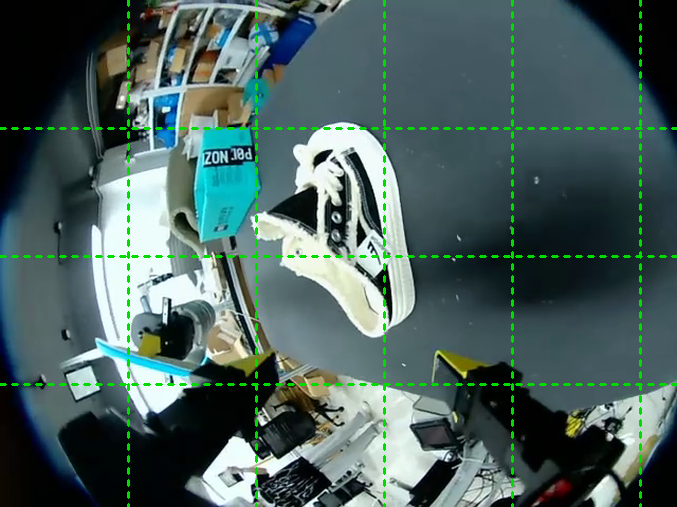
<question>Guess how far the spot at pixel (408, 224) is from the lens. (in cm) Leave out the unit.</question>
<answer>23.5</answer>
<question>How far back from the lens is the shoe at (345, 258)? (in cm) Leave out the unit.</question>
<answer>19.5</answer>
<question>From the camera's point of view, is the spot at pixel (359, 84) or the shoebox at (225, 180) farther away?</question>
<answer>shoebox at (225, 180)</answer>
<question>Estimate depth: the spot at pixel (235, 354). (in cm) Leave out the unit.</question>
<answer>147.4</answer>
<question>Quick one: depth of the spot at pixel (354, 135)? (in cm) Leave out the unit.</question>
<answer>21.7</answer>
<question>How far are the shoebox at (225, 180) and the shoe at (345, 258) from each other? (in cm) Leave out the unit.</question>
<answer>43.5</answer>
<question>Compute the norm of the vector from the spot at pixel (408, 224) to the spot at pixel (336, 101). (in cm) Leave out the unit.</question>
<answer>22.0</answer>
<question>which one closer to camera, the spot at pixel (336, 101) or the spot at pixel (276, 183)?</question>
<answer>spot at pixel (336, 101)</answer>
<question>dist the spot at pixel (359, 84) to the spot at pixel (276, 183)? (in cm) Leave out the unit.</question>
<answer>28.1</answer>
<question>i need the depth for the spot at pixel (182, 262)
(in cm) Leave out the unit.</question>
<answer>237.0</answer>
